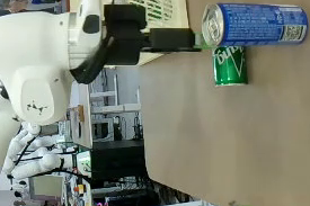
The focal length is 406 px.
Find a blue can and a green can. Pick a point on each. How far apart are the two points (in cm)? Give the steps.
Blue can: pixel (256, 23), depth ≈ 46.2 cm
Green can: pixel (228, 67), depth ≈ 62.5 cm
Offset in the image plane ≈ 3.6 cm
Depth offset = 62.5 − 46.2 = 16.3 cm
Straight-line distance = √(offset in the image plane² + depth offset²) = √(3.6² + 16.3²) = 16.7 cm
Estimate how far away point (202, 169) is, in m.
0.82
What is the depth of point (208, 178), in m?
0.80
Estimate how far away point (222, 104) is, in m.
0.72
